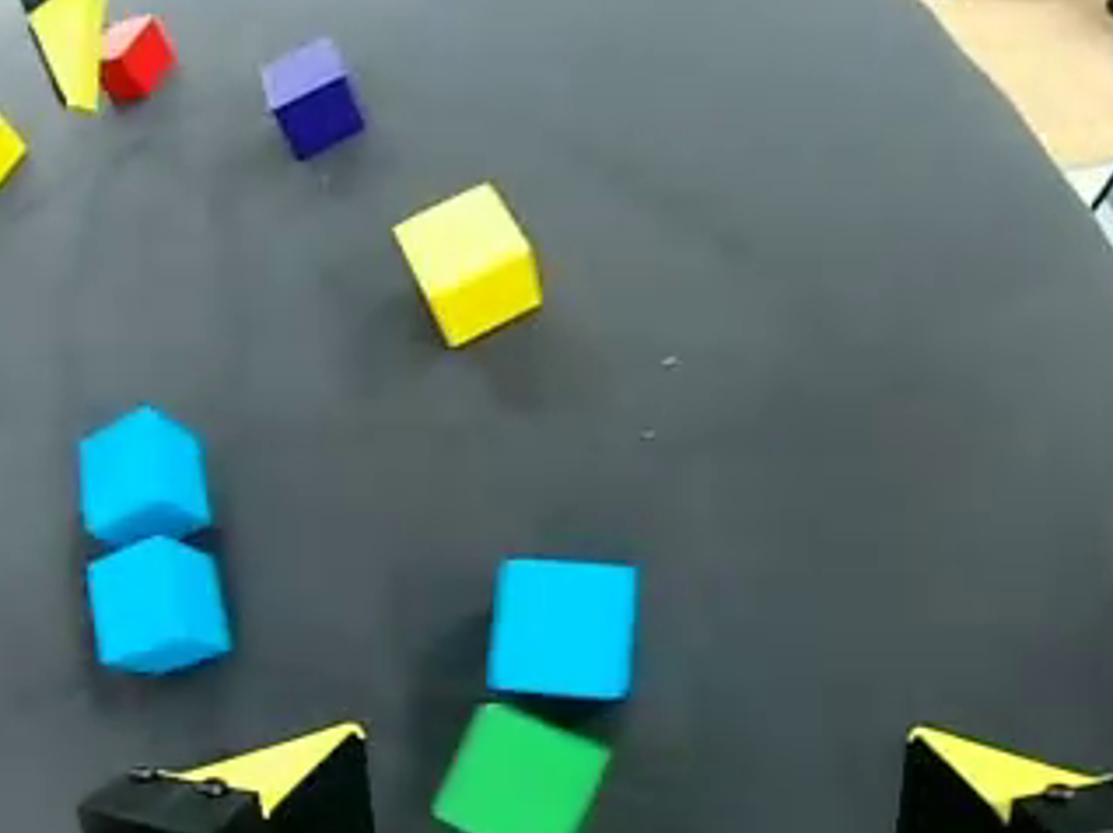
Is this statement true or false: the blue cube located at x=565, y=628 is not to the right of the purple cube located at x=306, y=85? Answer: false
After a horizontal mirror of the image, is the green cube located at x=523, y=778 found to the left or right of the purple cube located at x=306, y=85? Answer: left
